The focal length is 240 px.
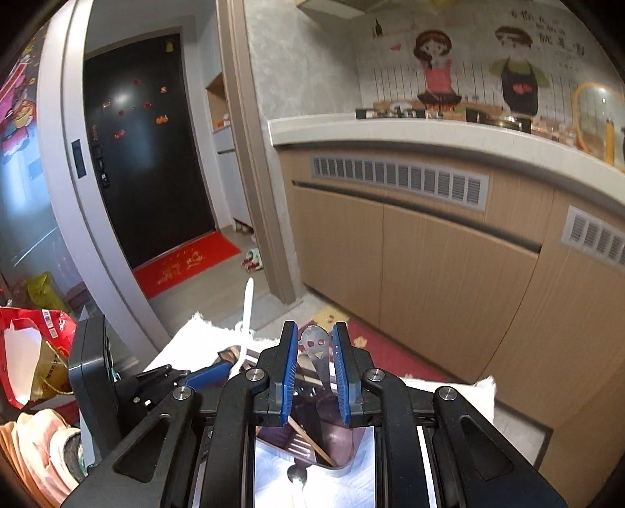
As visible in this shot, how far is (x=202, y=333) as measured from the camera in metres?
0.443

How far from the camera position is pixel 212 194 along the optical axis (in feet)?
6.863

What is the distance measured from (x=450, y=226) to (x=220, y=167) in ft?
6.641

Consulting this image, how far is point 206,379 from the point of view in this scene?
0.199 metres

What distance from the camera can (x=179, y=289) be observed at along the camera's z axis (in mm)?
1542

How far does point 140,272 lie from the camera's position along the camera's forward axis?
1857 mm

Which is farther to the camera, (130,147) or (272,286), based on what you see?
(130,147)

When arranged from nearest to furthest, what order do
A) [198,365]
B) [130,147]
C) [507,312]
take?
[198,365] < [507,312] < [130,147]

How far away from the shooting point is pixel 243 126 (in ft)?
2.589

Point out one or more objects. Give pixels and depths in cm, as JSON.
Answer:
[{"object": "steel spoon", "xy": [314, 346], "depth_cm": 12.2}]

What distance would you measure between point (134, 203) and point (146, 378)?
2243 mm

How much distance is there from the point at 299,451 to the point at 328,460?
0.102 ft

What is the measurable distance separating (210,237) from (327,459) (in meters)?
2.345

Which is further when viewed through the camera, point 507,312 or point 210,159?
point 210,159

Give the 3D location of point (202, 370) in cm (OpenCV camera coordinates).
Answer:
(-10.8, 10.2, 20.1)

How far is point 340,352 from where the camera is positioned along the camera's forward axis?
9.2 cm

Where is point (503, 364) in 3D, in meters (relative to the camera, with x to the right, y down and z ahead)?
(0.551, 0.289, 0.491)

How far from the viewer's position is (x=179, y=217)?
80.84 inches
